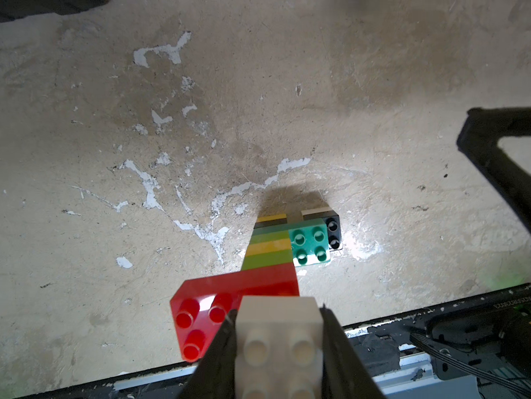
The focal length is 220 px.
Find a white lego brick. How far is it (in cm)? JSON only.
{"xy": [278, 323], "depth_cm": 7.7}
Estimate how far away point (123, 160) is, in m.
0.23
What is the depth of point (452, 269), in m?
0.26
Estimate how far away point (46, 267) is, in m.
0.25
